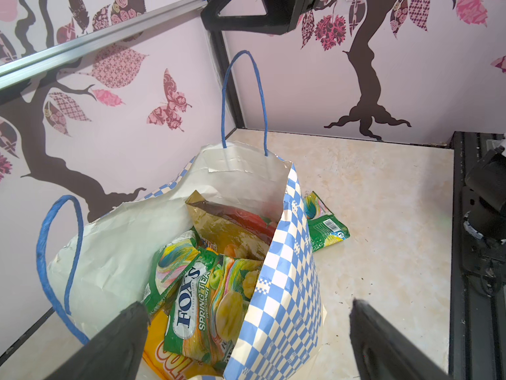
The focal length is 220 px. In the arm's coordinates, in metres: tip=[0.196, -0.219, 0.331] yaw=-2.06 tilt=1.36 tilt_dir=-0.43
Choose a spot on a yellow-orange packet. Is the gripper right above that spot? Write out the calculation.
Yellow-orange packet: pixel (174, 367)
Where the gripper would land: below the picture
Offset right in the picture ≈ -0.150 m
Offset up in the picture ≈ 0.040 m
Picture right, in the arm's axes = (cos(yaw), sin(yaw)) = (cos(-2.06), sin(-2.06)) = (-0.470, -0.883)
Picture up, in the arm's axes = (-sin(yaw), cos(yaw)) = (0.883, -0.470)
Move = offset right × picture right + offset up × picture up = -0.150 × (-0.470, -0.883) + 0.040 × (0.883, -0.470) = (0.106, 0.114) m
New position = tip + move = (0.196, -0.219) + (0.106, 0.114) = (0.302, -0.105) m
Distance to move = √(0.106² + 0.114²) = 0.156 m
Lined up (within 0.02 m)? 0.156 ≥ 0.02, so no
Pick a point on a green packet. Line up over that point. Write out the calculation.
Green packet: pixel (328, 231)
Where the gripper would land: below the picture
Offset right in the picture ≈ 0.102 m
Offset up in the picture ≈ 0.262 m
Picture right, in the arm's axes = (cos(yaw), sin(yaw)) = (cos(-2.06), sin(-2.06)) = (-0.470, -0.883)
Picture up, in the arm's axes = (-sin(yaw), cos(yaw)) = (0.883, -0.470)
Move = offset right × picture right + offset up × picture up = 0.102 × (-0.470, -0.883) + 0.262 × (0.883, -0.470) = (0.183, -0.213) m
New position = tip + move = (0.196, -0.219) + (0.183, -0.213) = (0.379, -0.432) m
Distance to move = √(0.183² + (-0.213)²) = 0.281 m
Lined up before moving (within 0.02 m)? 0.281 ≥ 0.02, so no
